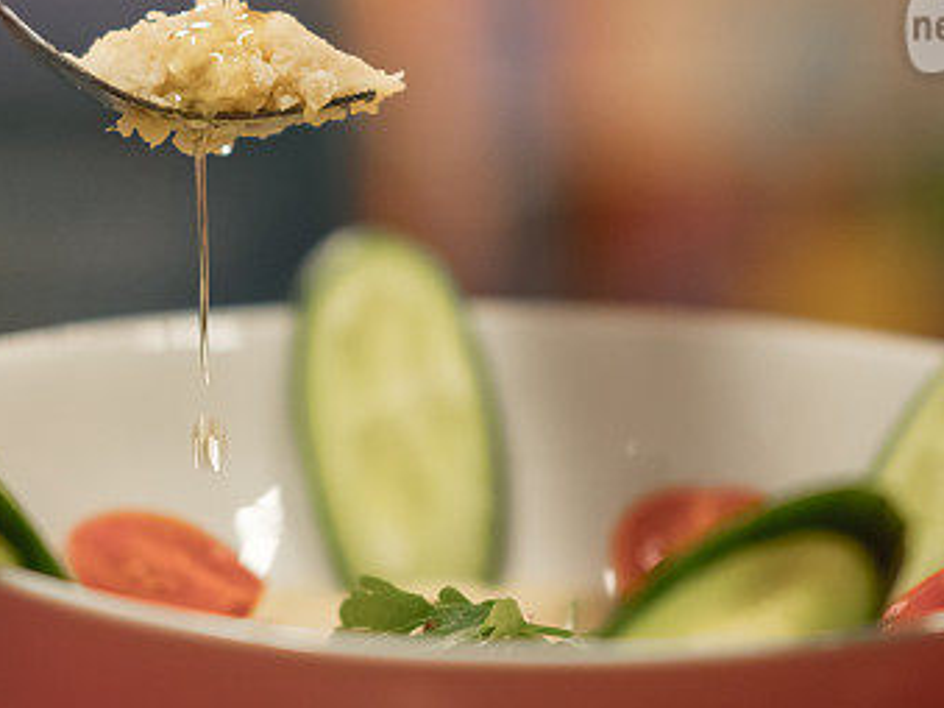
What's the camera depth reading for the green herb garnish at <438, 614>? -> 39.5 cm.
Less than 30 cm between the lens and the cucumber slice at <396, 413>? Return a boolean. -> False
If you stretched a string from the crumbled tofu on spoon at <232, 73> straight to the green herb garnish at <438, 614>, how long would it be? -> 10.9 cm.
